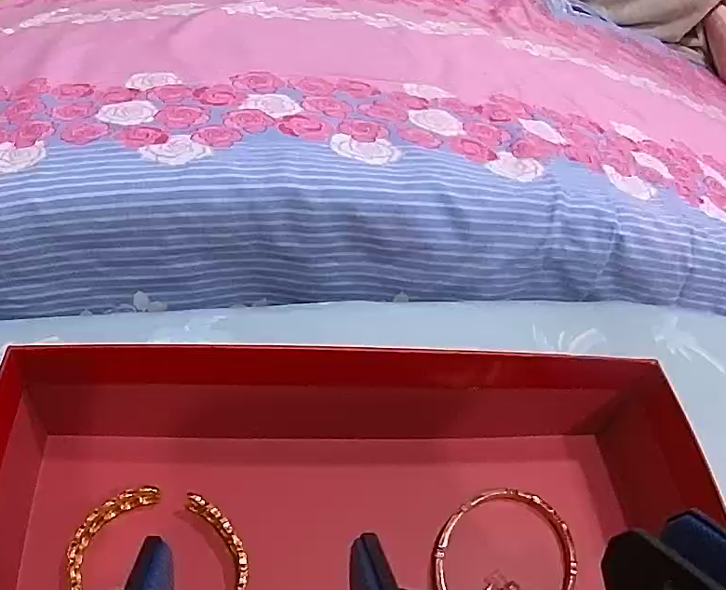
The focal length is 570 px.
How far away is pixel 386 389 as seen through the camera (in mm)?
196

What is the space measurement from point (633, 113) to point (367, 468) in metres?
0.493

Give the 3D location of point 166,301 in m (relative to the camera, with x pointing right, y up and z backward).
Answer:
(-0.103, -0.002, -0.291)

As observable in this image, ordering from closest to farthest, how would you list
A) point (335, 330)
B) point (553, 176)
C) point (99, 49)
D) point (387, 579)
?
point (387, 579), point (335, 330), point (553, 176), point (99, 49)

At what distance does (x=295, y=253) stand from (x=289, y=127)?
8.7 centimetres

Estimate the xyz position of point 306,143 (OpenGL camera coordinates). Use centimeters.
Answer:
(-2.9, 8.7, -31.9)

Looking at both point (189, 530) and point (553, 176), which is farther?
point (553, 176)

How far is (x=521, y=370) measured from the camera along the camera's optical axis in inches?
7.89

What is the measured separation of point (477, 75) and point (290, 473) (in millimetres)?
399

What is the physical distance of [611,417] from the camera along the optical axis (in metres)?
0.226

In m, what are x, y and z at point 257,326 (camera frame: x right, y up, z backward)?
(-0.048, -0.014, -0.259)

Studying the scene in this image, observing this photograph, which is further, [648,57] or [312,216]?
[648,57]

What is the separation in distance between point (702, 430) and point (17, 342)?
33.7 cm

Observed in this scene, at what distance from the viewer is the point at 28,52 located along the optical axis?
1.320 ft

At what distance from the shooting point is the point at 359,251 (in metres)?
0.302

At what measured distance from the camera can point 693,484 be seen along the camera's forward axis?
0.175m

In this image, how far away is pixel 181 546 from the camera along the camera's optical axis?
0.168m

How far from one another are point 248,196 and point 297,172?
0.098 feet

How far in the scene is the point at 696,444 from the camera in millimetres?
178

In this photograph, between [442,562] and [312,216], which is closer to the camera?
[442,562]

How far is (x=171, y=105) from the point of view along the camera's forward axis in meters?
0.336

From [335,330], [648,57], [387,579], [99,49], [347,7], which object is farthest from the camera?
[648,57]

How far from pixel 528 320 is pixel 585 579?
5.34 inches
